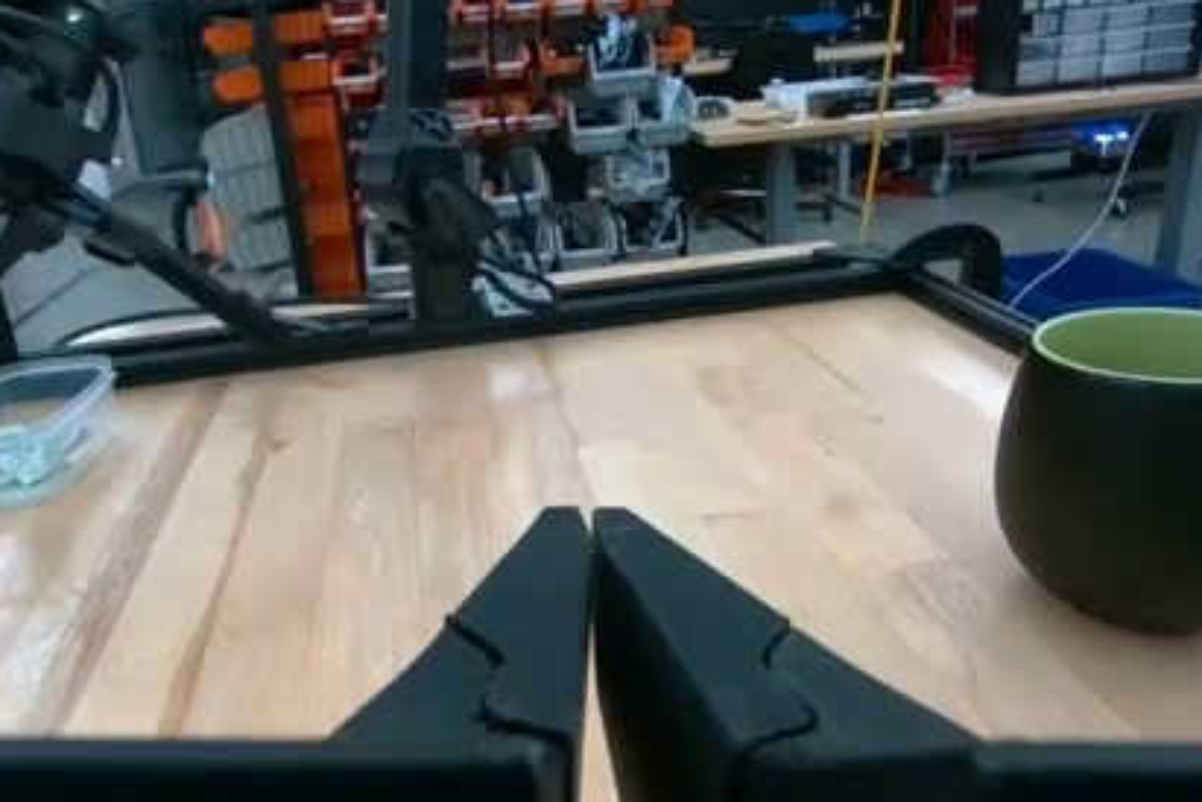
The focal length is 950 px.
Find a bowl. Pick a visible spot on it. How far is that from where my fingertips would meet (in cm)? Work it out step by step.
Where the fingertips would meet: at (573, 542), depth ≈ 10.9 cm
Bowl: at (1159, 461), depth ≈ 32.0 cm
Forward = object depth - fingertip depth = 32.0 - 10.9 = 21.1 cm
Right of the fingertips ≈ 22.1 cm
Down from the fingertips ≈ 0.9 cm
Straight-line distance = sqrt(forward^2 + right^2 + down^2) = sqrt(21.1^2 + 22.1^2 + 0.9^2) = 30.6 cm
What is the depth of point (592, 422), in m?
0.589
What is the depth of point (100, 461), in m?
0.605
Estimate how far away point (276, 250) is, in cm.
257.3
